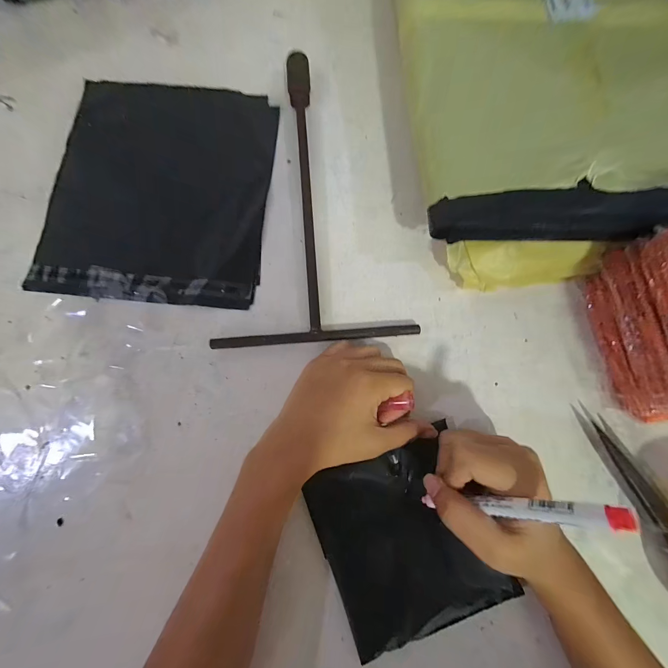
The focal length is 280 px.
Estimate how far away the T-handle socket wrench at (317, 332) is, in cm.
27.2
